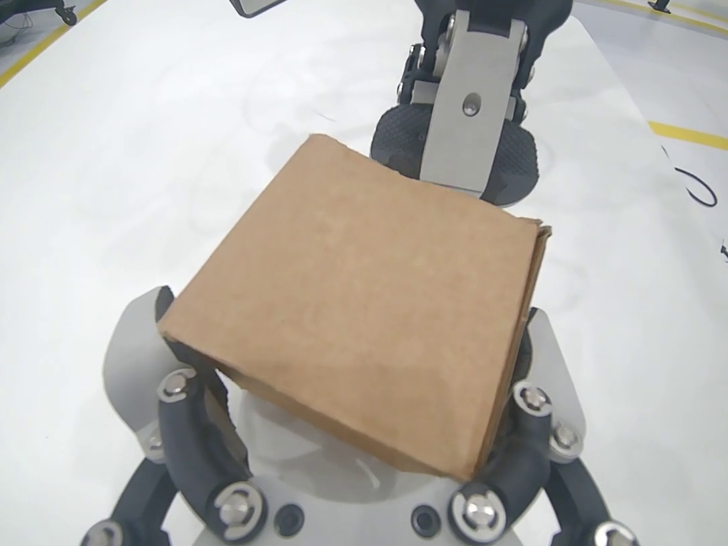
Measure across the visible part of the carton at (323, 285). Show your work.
True size ≈ 8.7 cm
Edges: (220, 244), (514, 362)
Size in pixels = √((514 - 220)² + (362 - 244)²) = 317 px
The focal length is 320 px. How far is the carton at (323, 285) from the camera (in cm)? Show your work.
Depth = focal length · true size / size in pixels = 320 · 8.7 / 317 = 8.8 cm
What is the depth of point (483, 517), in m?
0.056
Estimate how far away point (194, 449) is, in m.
0.067
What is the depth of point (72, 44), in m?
0.288
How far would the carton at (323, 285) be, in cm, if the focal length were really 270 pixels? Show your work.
Depth = focal length · true size / size in pixels = 270 · 8.7 / 317 = 7.4 cm
